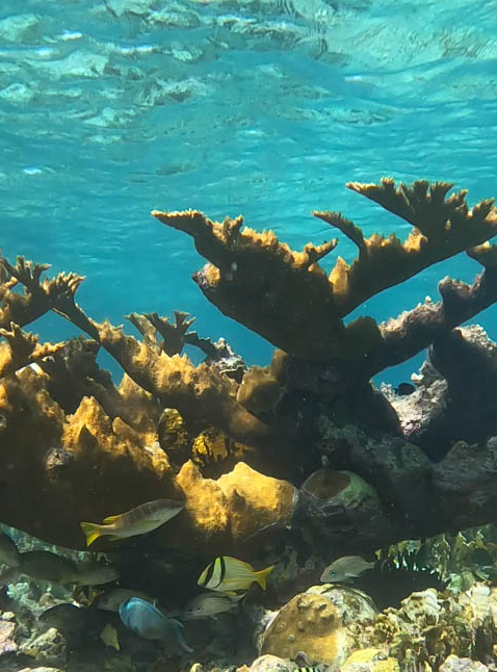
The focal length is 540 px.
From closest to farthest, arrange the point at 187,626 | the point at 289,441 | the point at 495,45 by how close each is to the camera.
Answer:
the point at 187,626 < the point at 289,441 < the point at 495,45

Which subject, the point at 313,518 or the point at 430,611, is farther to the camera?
the point at 313,518

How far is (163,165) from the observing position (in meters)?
21.7

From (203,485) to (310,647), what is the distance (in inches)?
58.9

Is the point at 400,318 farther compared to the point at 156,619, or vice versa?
the point at 400,318

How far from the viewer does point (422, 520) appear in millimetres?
5050

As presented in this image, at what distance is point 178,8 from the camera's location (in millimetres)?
13048

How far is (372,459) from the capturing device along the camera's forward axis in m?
5.12

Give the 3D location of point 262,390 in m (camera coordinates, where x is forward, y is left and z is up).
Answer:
(5.36, -0.14, -0.55)

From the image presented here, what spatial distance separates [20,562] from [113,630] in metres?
0.96

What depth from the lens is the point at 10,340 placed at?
365 centimetres

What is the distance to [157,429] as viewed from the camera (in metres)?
5.35

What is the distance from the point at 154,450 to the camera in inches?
179

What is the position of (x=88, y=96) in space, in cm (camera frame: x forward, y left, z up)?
(1657, 485, 724)

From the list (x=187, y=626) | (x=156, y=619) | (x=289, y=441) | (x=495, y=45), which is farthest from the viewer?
(x=495, y=45)

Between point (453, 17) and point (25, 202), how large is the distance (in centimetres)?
1853

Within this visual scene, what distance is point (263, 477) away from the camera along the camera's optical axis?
4918 millimetres

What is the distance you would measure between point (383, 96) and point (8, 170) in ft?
46.2

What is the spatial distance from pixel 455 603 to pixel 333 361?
2.35 meters

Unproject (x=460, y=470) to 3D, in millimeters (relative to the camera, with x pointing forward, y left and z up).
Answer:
(5034, -1975, -1264)

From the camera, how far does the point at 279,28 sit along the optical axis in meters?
13.8

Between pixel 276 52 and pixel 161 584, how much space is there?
14.1 meters

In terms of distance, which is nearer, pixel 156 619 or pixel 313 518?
pixel 156 619
